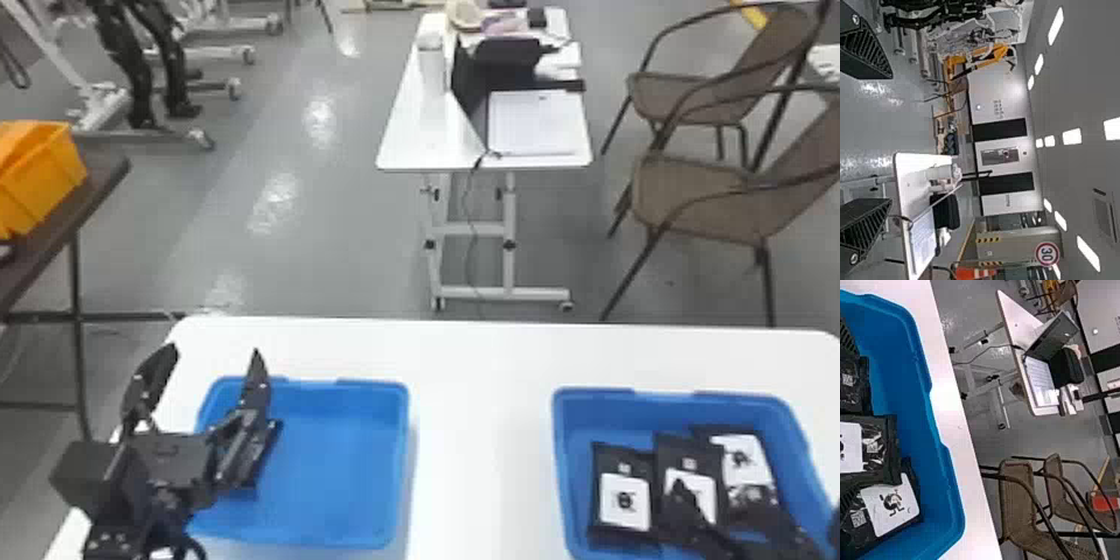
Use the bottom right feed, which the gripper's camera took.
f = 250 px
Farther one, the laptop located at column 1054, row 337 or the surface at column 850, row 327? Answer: laptop located at column 1054, row 337
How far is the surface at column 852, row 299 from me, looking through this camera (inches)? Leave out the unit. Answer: 11.0
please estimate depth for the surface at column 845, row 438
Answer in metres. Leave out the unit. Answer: 0.260
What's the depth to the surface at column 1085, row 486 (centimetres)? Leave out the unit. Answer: 462.6
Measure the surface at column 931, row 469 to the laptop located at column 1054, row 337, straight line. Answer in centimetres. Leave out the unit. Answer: 108.6
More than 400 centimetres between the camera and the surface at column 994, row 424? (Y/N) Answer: N.
